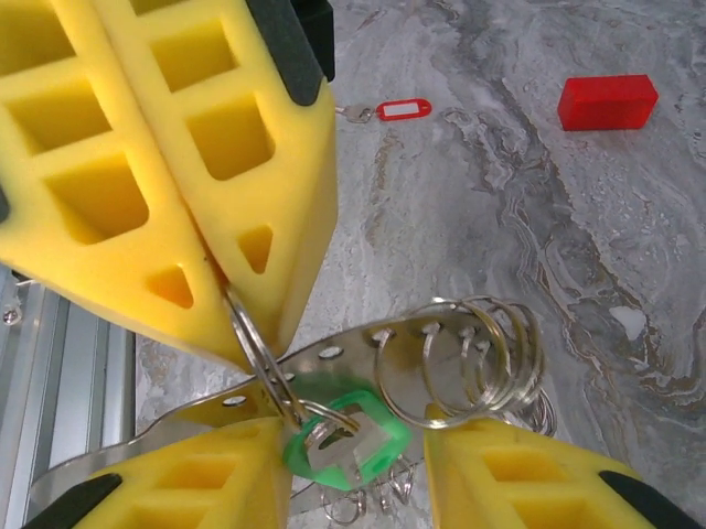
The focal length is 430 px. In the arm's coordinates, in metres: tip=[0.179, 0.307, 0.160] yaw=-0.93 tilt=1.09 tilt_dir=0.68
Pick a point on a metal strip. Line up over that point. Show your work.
Metal strip: at (353, 351)
Where the gripper would land: (359, 427)
Gap right in the image ≈ 0.000 m
Gap up in the image ≈ 0.012 m
Image right, in the arm's axes = (cos(yaw), sin(yaw)) = (cos(-0.93), sin(-0.93)) = (0.598, -0.802)
Image up, in the arm's axes = (-sin(yaw), cos(yaw)) = (0.802, 0.598)
Move = gap right * image right + gap up * image up = 0.000 * (0.598, -0.802) + 0.012 * (0.802, 0.598) = (0.010, 0.007) m
New position = tip + move = (0.179, 0.307) + (0.010, 0.007) = (0.189, 0.314) m
Length of the move = sqrt(0.010^2 + 0.007^2) = 0.012 m
Lined up before moving (within 0.02 m)? 0.012 < 0.02, so yes
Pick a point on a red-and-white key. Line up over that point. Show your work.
Red-and-white key: at (402, 109)
Where the gripper would land: (359, 427)
Gap right in the image ≈ 0.035 m
Gap up in the image ≈ 0.311 m
Image right, in the arm's axes = (cos(yaw), sin(yaw)) = (cos(-0.93), sin(-0.93)) = (0.598, -0.802)
Image up, in the arm's axes = (-sin(yaw), cos(yaw)) = (0.802, 0.598)
Move = gap right * image right + gap up * image up = 0.035 * (0.598, -0.802) + 0.311 * (0.802, 0.598) = (0.270, 0.158) m
New position = tip + move = (0.179, 0.307) + (0.270, 0.158) = (0.449, 0.465) m
Length of the move = sqrt(0.270^2 + 0.158^2) = 0.313 m
Lined up before moving (within 0.02 m)? 0.313 >= 0.02, so no
